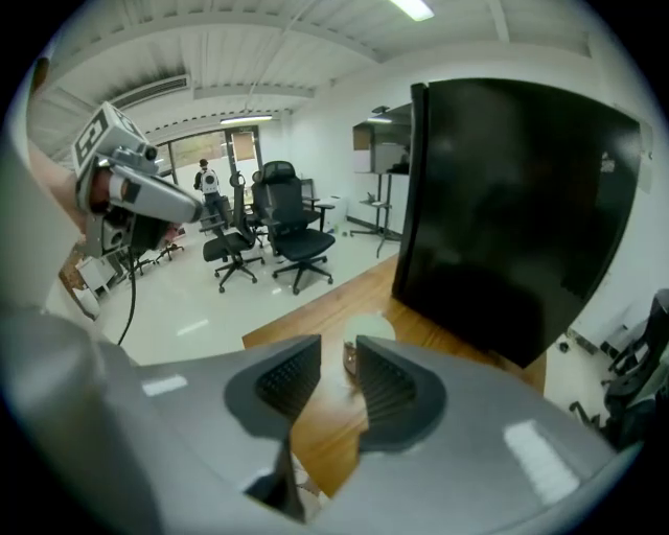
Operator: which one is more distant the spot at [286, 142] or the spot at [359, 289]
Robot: The spot at [286, 142].
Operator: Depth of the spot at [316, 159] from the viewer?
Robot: 3.25 metres.
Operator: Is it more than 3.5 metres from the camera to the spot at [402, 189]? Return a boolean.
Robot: False
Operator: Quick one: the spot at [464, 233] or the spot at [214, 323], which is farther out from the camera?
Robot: The spot at [214, 323].
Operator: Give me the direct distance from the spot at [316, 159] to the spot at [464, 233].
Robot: 3.89 metres.
